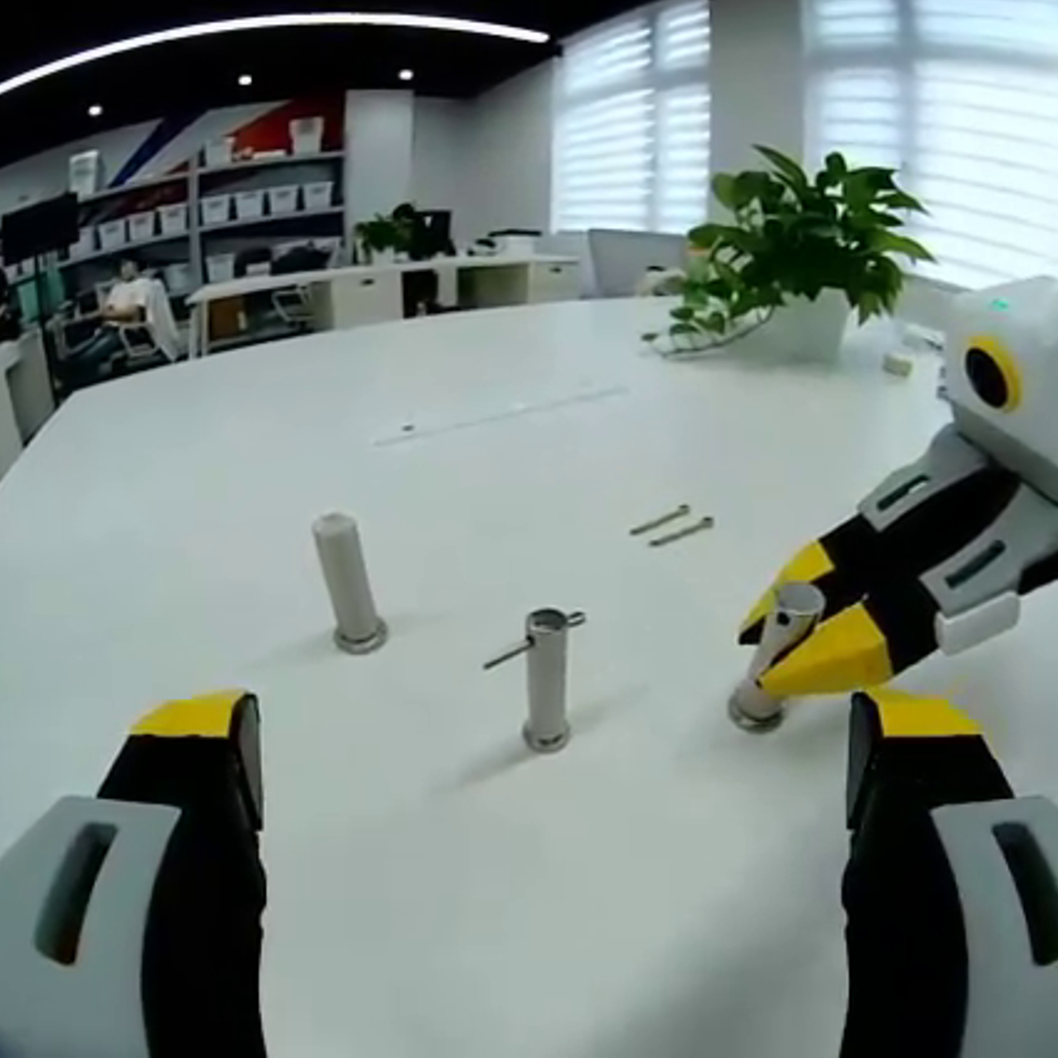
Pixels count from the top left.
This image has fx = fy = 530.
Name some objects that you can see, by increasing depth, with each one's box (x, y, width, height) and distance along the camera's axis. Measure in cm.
green potted plant: [667, 147, 267, 214], 68.4 cm
white desk: [187, 254, 393, 104], 263.4 cm
green potted plant: [356, 204, 60, 60], 310.6 cm
white storage box: [289, 117, 35, 37], 401.8 cm
white storage box: [266, 184, 33, 33], 410.6 cm
white storage box: [304, 182, 30, 30], 426.5 cm

